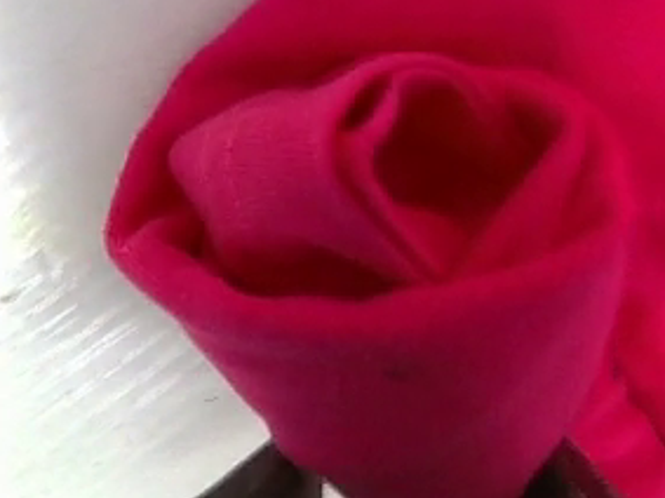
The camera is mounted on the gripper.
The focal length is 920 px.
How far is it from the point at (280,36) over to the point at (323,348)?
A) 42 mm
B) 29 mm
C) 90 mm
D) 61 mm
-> A
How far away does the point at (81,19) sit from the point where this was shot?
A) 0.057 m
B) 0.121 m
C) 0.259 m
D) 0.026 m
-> B
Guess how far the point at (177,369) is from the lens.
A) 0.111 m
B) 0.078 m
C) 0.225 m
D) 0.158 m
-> D
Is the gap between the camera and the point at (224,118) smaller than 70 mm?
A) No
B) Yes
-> A
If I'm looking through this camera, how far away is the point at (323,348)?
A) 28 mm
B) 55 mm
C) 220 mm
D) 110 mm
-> D
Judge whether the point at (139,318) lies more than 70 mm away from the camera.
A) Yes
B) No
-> A
